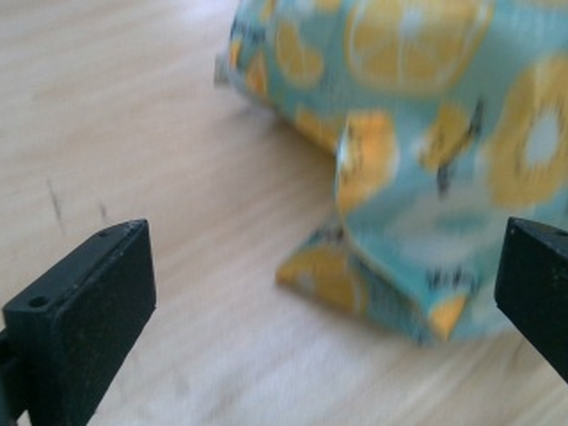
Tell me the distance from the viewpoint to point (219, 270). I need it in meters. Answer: 0.183 meters
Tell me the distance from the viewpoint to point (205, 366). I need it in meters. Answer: 0.158 meters
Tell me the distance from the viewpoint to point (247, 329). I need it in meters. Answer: 0.167 meters
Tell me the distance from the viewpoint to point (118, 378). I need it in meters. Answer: 0.154 meters
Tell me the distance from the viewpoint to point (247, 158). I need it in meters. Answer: 0.223 meters
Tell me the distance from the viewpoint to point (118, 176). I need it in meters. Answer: 0.216 meters
